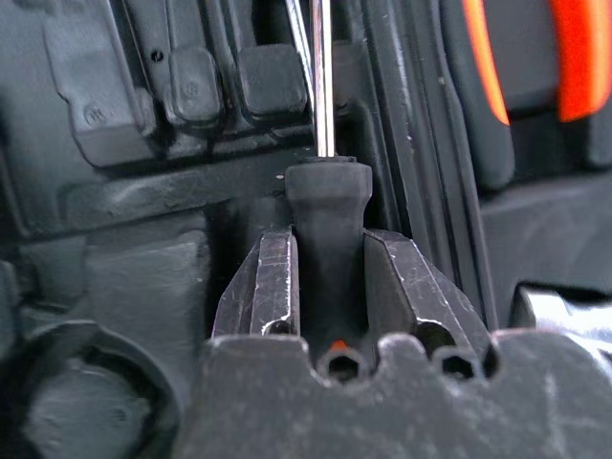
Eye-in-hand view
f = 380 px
Nearer to camera: the long screwdriver located at (325, 221), or point (449, 222)? long screwdriver located at (325, 221)
How far from the long screwdriver located at (325, 221) is point (86, 421)? Report lengths in cm. 8.7
From this vantage point, how far off is point (98, 282)? Report lengths in cm. 10.1
i need the depth for point (534, 22)
Report lengths in cm. 11.6
camera to point (86, 421) distance pls
Report lengths in cm. 10.3
please estimate depth for point (290, 56)
Report lengths in cm. 10.7
Quick one: depth of point (44, 170)? Report lengths in cm. 11.4
Give the depth of point (444, 60) relative to the camera. Report lengths in cm. 10.5
